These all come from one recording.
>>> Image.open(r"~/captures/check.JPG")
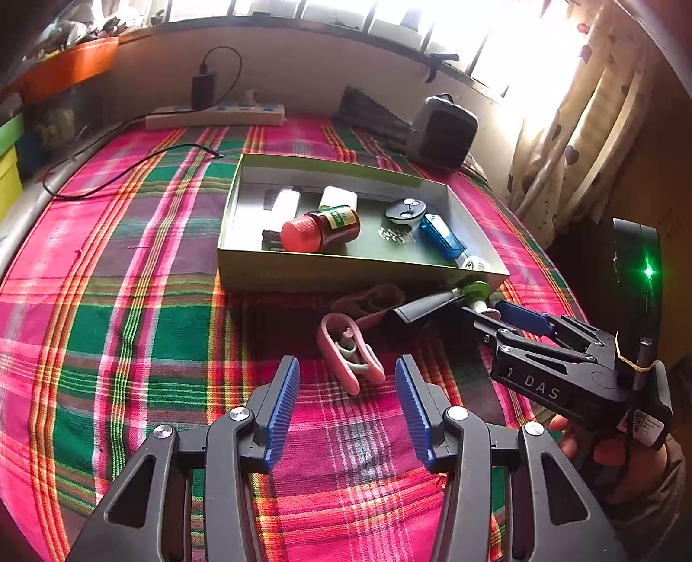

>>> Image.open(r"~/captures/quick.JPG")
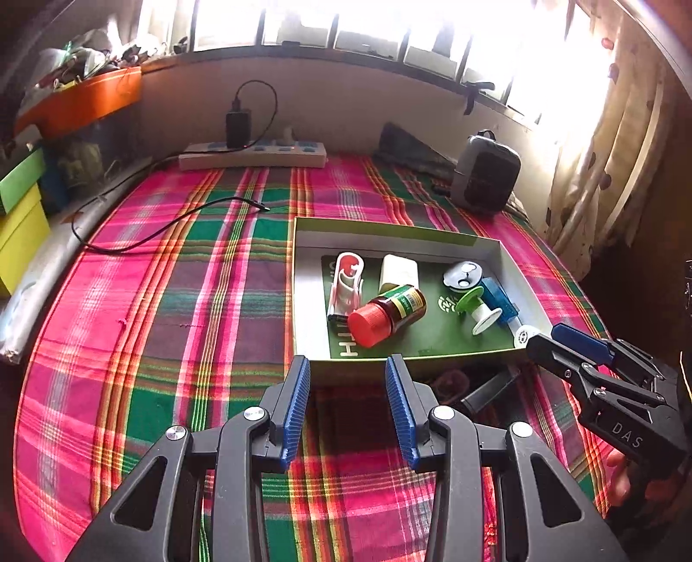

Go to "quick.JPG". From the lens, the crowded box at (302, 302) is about 21.3 cm away.
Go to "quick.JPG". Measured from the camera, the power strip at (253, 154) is 37.3 cm away.
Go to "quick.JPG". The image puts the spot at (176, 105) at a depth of 34.6 cm.
